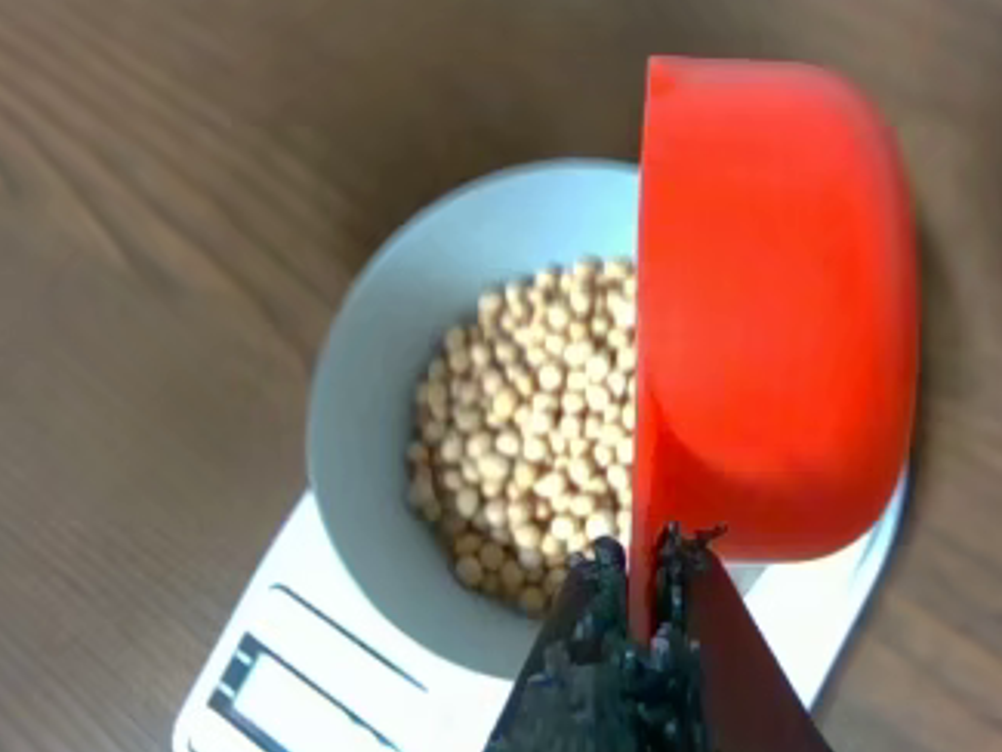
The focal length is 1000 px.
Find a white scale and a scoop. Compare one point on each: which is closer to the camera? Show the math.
White scale: pixel (334, 722), depth ≈ 27.7 cm
Scoop: pixel (781, 275), depth ≈ 9.4 cm
Comparison: 9.4 < 27.7
Closer: scoop
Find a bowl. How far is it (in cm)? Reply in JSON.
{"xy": [541, 214], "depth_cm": 25.5}
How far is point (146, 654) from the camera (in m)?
0.314
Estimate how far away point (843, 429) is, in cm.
9.7
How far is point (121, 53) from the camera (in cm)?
39.4
